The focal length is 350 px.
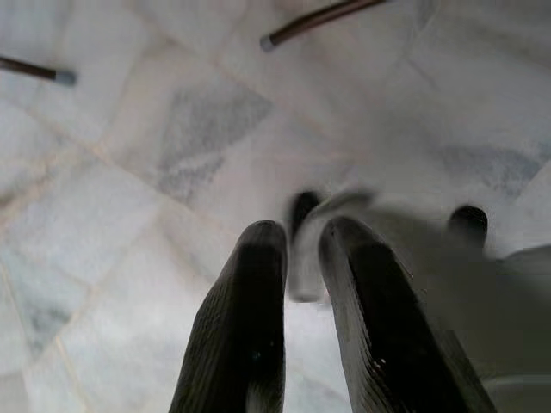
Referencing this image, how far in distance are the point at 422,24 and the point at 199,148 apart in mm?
453

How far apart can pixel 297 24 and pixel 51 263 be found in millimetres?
640

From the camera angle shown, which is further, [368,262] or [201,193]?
[201,193]

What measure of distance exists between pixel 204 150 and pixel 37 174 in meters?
0.327

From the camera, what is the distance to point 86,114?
0.647 m

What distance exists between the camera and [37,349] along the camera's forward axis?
26.65 inches

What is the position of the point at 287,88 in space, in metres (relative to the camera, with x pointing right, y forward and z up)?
(0.017, 0.625, 0.209)

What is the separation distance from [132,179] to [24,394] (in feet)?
1.575

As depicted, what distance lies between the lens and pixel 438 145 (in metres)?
0.624

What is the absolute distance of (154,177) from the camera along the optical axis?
64.7 centimetres

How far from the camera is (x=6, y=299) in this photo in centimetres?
67.5

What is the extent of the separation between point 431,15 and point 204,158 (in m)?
0.476

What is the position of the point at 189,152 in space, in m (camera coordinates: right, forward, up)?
(-0.164, 0.642, 0.096)

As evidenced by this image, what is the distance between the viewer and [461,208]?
63.1 cm

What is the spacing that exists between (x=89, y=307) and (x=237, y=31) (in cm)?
58.8

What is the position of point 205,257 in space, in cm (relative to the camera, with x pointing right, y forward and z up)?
(-13.7, 65.1, -9.9)

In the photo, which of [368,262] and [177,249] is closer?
[368,262]

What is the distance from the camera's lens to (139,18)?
24.73 inches

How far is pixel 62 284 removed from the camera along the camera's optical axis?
0.668 metres

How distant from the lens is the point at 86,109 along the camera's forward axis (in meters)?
0.646

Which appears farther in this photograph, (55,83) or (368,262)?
(55,83)
